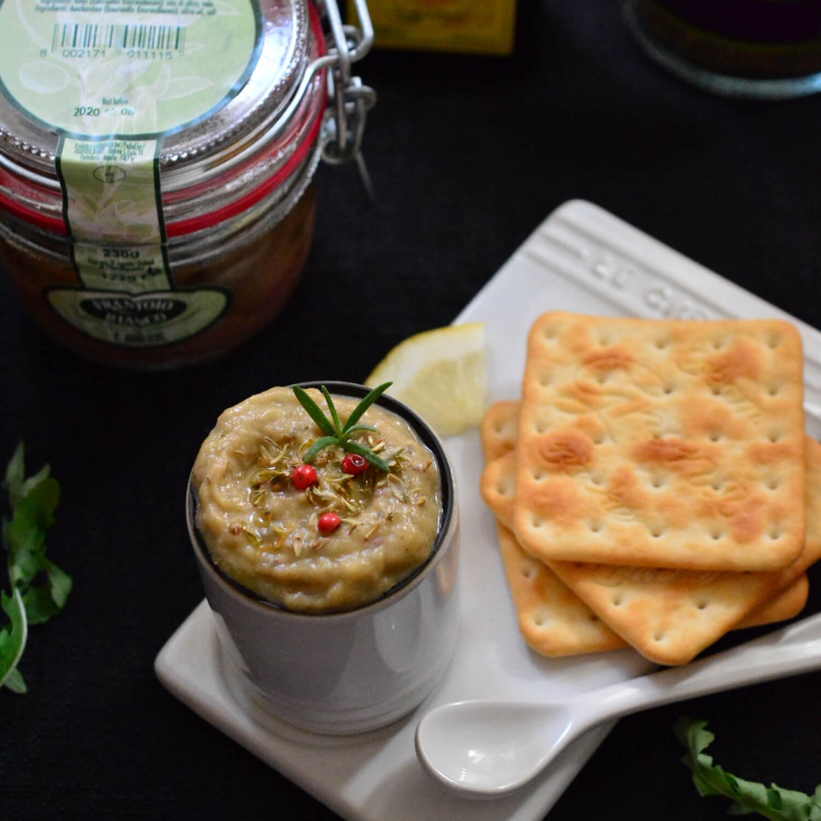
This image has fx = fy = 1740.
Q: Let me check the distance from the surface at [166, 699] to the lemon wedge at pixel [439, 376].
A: 0.115 metres.
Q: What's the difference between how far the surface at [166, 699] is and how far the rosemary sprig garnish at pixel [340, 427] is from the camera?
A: 0.069 metres.
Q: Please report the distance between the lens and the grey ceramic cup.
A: 0.391 metres.
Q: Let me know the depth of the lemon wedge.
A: 0.486 metres.
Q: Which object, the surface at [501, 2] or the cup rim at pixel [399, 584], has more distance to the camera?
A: The surface at [501, 2].
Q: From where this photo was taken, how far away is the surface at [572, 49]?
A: 0.599 metres.
